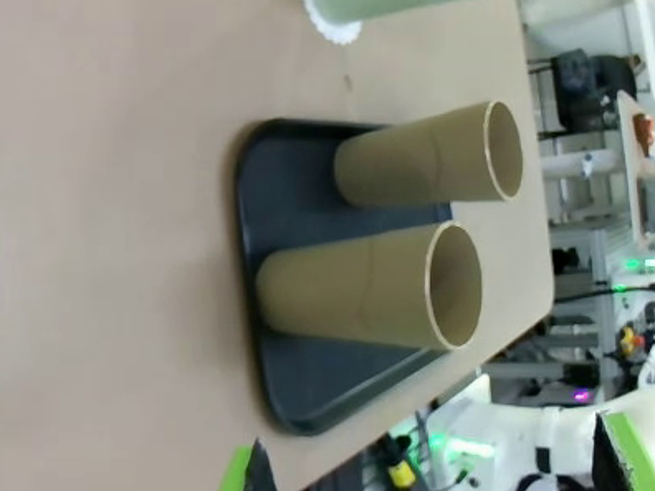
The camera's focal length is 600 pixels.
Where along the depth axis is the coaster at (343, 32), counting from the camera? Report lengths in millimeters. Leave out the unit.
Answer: 576
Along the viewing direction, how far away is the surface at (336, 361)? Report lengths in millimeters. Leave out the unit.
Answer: 537
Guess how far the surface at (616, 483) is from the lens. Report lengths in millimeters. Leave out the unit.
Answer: 103
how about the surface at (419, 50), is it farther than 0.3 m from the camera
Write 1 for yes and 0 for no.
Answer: 1
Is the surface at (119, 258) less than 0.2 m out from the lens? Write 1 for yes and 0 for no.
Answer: 0
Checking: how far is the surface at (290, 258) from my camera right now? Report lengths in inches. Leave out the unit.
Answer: 17.6
